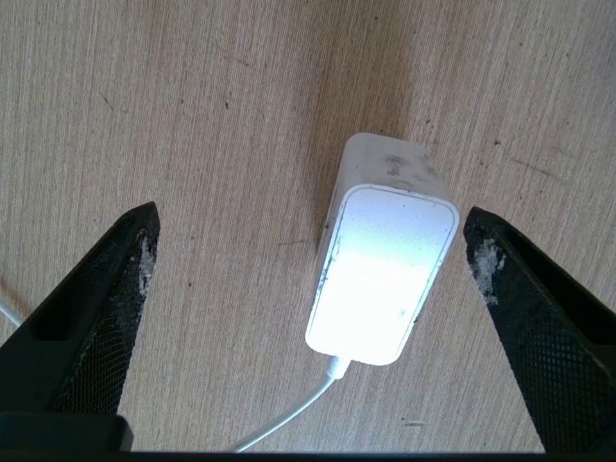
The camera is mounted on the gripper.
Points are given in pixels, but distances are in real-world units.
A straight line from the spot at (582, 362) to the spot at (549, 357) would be 1 cm long.
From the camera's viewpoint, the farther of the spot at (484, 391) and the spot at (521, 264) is the spot at (484, 391).
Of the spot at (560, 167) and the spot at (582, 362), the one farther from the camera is the spot at (560, 167).
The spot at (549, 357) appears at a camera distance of 9 cm.
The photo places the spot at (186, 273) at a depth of 17 cm.
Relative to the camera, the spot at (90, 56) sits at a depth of 15 cm.
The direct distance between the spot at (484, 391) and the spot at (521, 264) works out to 11 cm.
